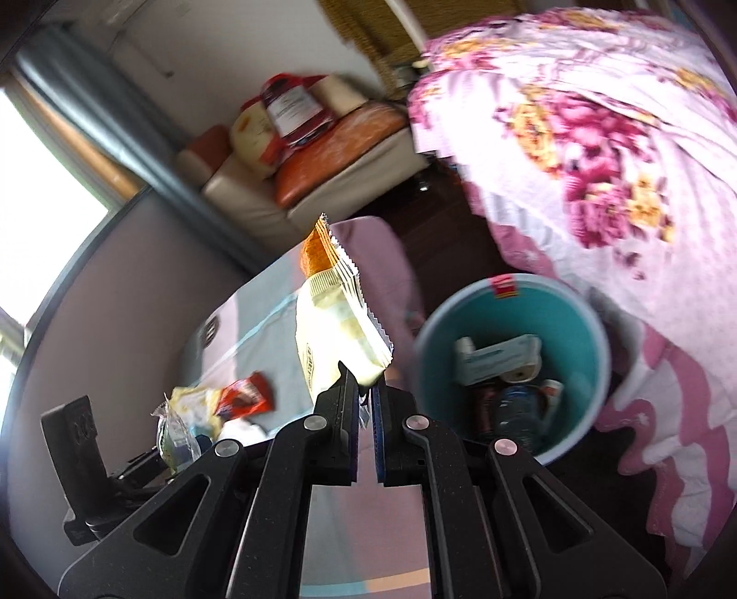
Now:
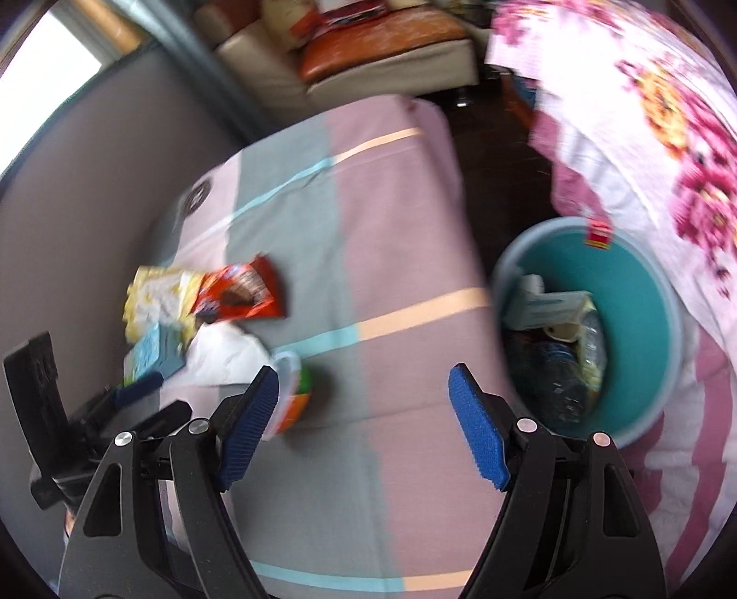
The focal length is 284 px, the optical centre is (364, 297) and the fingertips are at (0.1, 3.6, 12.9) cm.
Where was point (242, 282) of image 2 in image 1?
[244, 391]
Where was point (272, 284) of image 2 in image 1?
[264, 390]
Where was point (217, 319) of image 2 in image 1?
[231, 417]
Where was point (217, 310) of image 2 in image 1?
[230, 411]
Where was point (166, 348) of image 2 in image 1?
[202, 441]
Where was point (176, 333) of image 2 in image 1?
[207, 431]
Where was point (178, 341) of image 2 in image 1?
[210, 436]
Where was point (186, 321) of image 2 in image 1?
[214, 423]
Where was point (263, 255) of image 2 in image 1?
[258, 372]
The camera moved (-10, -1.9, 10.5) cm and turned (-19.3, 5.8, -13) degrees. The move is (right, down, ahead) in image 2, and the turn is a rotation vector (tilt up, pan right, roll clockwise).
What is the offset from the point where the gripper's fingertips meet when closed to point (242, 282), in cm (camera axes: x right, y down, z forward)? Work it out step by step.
In image 1: (244, 391)
Lens distortion: too large to triangulate
Estimated depth ≈ 24.7 cm
Right of the camera ≈ -11.4 cm
Down from the camera ≈ -1.4 cm
From the fingertips = (right, down, depth) − fingertips = (-11.4, -1.4, 24.7) − (0.1, 3.6, 12.9) = (-11.5, -5.0, 11.8) cm
Between the fingers? no
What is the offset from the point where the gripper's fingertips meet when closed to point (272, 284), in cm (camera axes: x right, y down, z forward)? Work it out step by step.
In image 1: (264, 390)
Lens distortion: too large to triangulate
Estimated depth ≈ 25.6 cm
Right of the camera ≈ -8.6 cm
Down from the camera ≈ -1.3 cm
From the fingertips = (right, down, depth) − fingertips = (-8.6, -1.3, 25.6) − (0.1, 3.6, 12.9) = (-8.7, -4.9, 12.7) cm
Between the fingers? no
